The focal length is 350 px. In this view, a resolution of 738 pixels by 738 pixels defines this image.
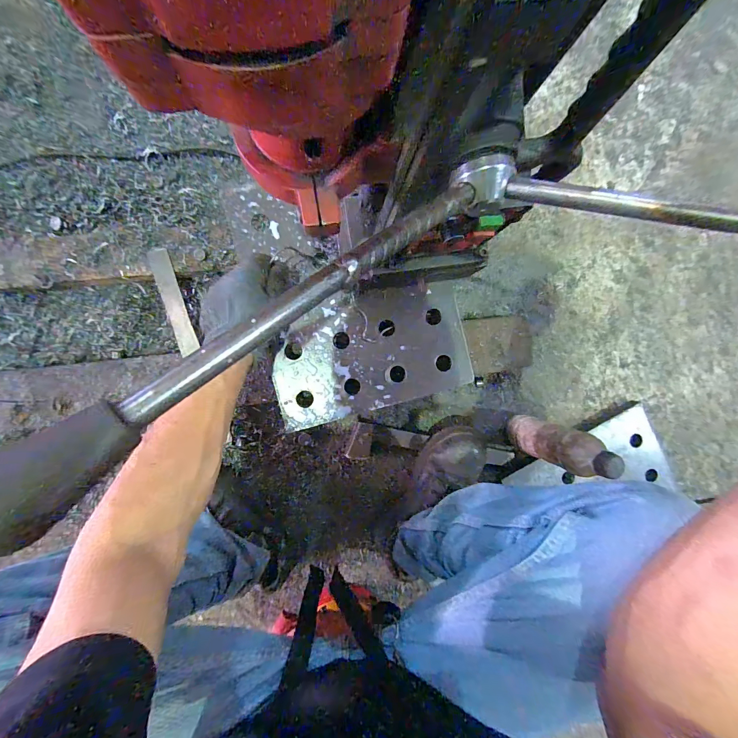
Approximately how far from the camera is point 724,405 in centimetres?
70.0

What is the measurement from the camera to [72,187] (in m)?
0.560

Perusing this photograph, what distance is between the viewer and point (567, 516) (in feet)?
1.075

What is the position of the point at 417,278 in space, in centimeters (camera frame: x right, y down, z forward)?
(7.2, -13.5, 52.5)

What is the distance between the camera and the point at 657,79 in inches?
26.66

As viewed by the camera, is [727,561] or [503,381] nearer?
[727,561]

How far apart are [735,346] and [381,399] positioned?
0.743 metres

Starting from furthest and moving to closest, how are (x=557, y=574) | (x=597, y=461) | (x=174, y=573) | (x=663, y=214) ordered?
(x=597, y=461) → (x=557, y=574) → (x=174, y=573) → (x=663, y=214)

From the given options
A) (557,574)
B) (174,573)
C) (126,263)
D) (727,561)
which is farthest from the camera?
(126,263)

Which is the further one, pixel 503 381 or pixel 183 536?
pixel 503 381

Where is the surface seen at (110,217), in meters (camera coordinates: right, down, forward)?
(-0.414, -0.243, 0.560)

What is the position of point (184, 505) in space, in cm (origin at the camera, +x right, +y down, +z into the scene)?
(-15.1, 11.2, 28.6)

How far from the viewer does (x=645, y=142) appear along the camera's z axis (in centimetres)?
68.3

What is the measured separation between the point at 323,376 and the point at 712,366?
0.777 metres

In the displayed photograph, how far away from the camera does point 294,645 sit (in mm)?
379

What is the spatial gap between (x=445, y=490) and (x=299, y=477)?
0.258m

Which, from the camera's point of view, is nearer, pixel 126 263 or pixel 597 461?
pixel 597 461

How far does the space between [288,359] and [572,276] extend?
565 millimetres

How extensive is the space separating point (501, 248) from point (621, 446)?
429 millimetres

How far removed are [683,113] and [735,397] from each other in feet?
1.889

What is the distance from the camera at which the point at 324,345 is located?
53.1 cm

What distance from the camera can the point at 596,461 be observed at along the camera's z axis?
47.2 cm

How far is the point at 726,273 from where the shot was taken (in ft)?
2.291
